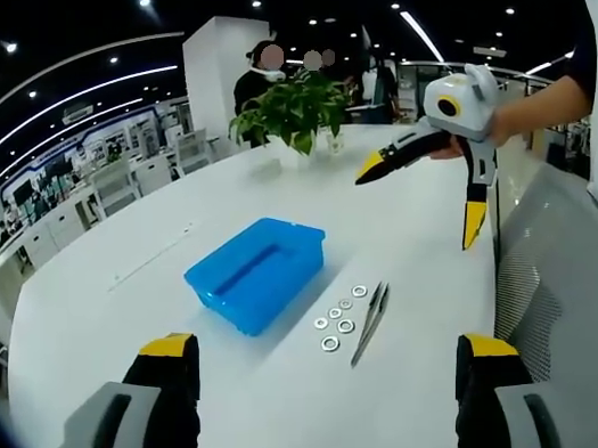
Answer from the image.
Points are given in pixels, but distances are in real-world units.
Prompt: Find the distance between the spot at pixel (355, 385) and the spot at pixel (325, 347). Reply in plain English.
Response: Just about 2.2 inches.

Prompt: How far into the scene is the spot at pixel (223, 340), counting from the camera? Reply in plain English.
Response: Approximately 9.8 inches.

Prompt: What distance is there between the spot at pixel (398, 331) and the spot at pixel (240, 51)? Reply in plain English.
Response: 146.0 inches

